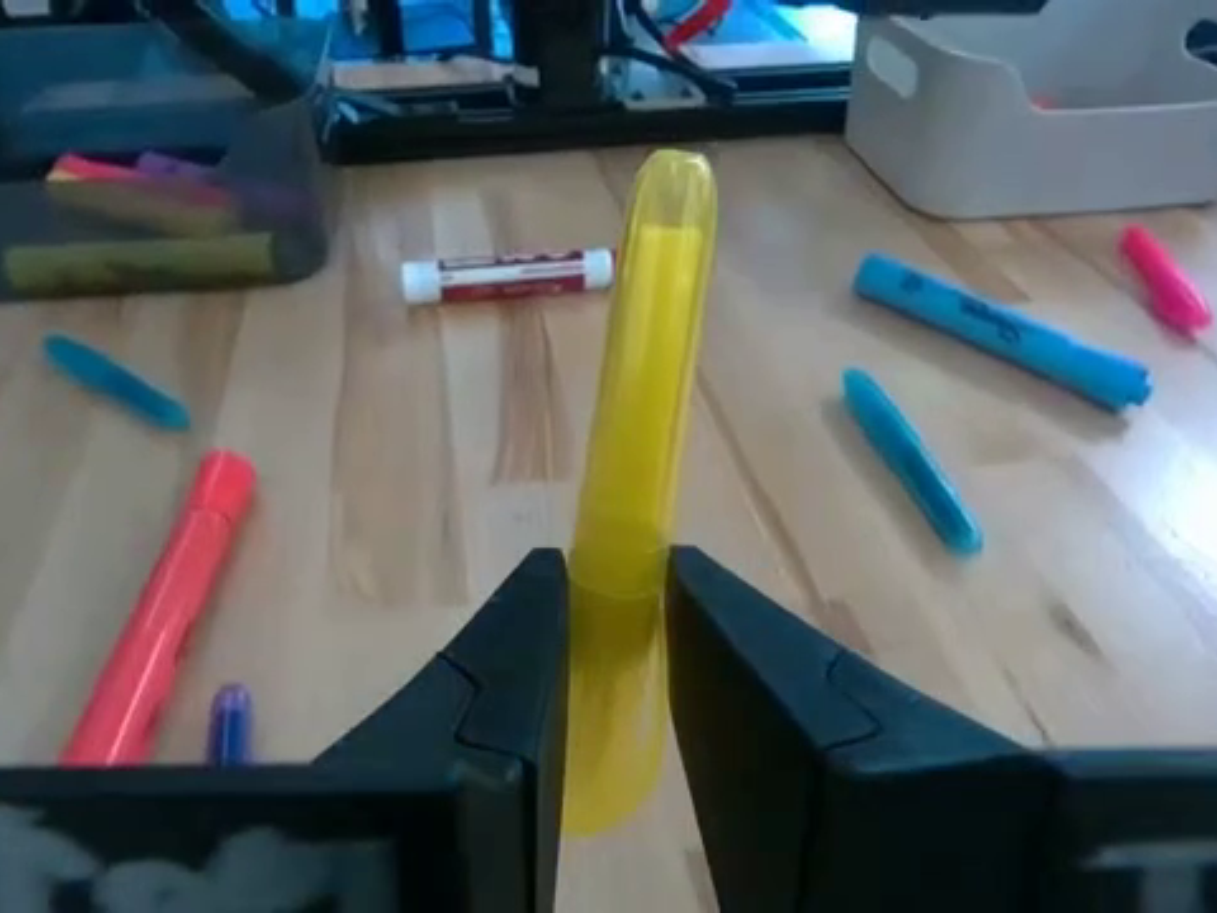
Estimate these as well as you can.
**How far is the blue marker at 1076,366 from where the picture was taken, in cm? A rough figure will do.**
Around 31 cm.

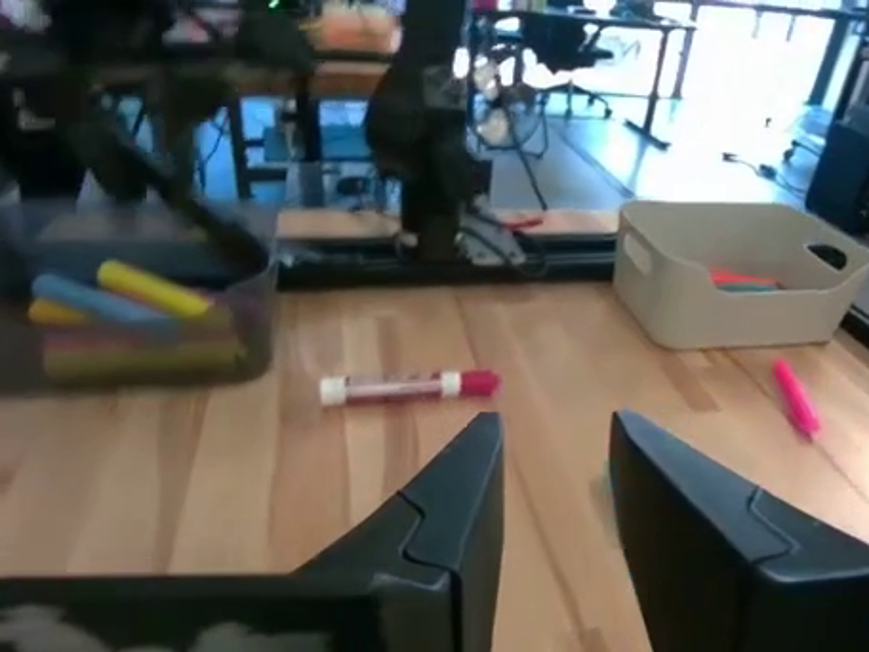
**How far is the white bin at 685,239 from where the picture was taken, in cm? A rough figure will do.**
Around 60 cm.

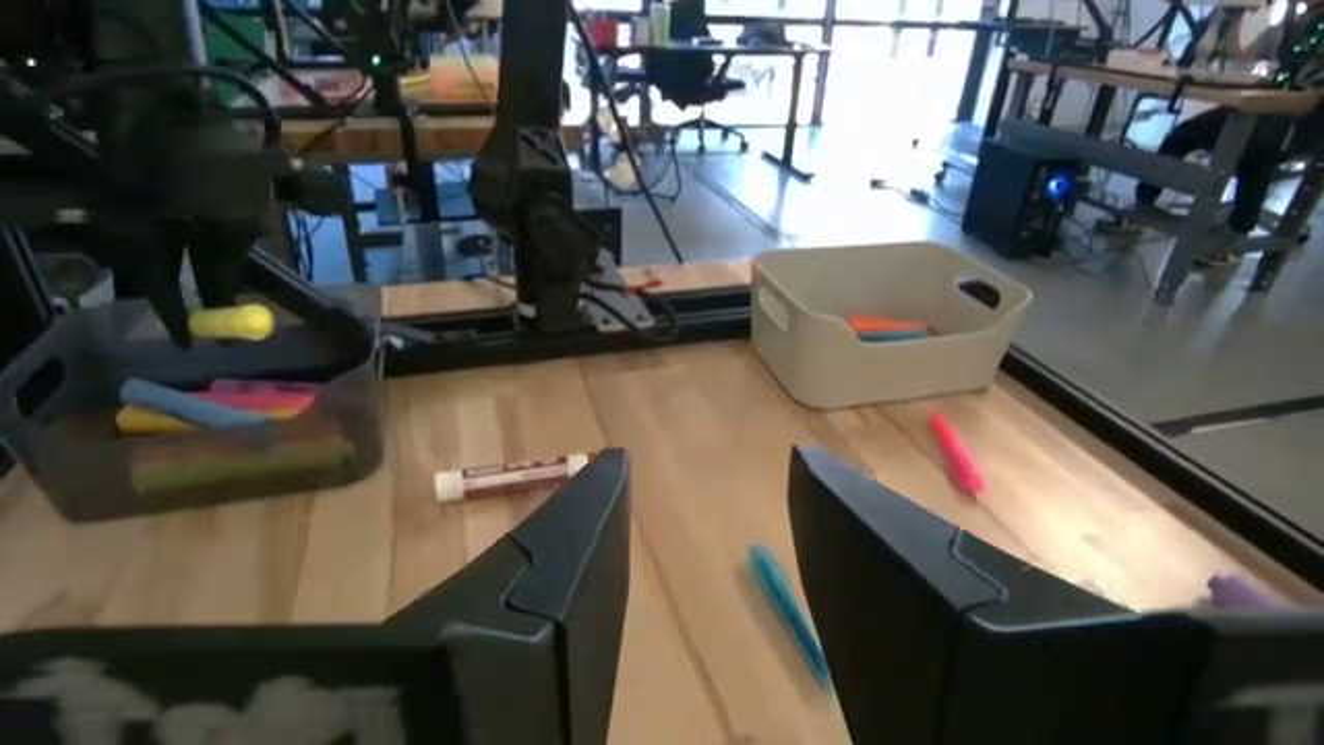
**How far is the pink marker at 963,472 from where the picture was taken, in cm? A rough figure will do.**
Around 44 cm.

